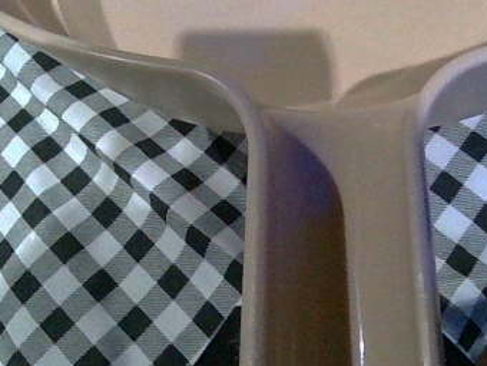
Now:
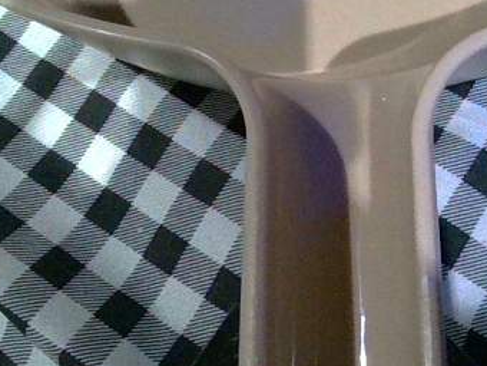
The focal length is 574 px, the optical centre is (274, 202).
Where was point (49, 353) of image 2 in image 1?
[178, 227]
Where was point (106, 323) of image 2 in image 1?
[215, 215]
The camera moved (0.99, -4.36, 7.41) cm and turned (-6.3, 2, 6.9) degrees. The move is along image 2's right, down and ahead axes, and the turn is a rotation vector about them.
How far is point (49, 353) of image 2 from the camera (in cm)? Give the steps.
Same point in image 1: (178, 227)
Lens distortion: small
Without the rotation = (178, 227) rotated by (6.3, -2, -6.9) degrees = (157, 177)
Disparity in y = 177 - 353 = -176 px
Pixels from centre = 177 - 202 = -25 px
Depth = (focal length * move down - pixels from centre * move ahead) / disparity = (574 * (-4.36) - (-25) * 7.41) / (-176) = (-2502.64 - (-185.25)) / (-176) = -2317.39 / (-176) = 13.2 cm
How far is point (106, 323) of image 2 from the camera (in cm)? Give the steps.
Same point in image 1: (215, 215)
Lens distortion: small
Without the rotation = (215, 215) rotated by (6.3, -2, -6.9) degrees = (193, 160)
Disparity in y = 160 - 323 = -163 px
Pixels from centre = 160 - 202 = -42 px
Depth = (focal length * move down - pixels from centre * move ahead) / disparity = (574 * (-4.36) - (-42) * 7.41) / (-163) = (-2502.64 - (-311.22)) / (-163) = -2191.42 / (-163) = 13.4 cm
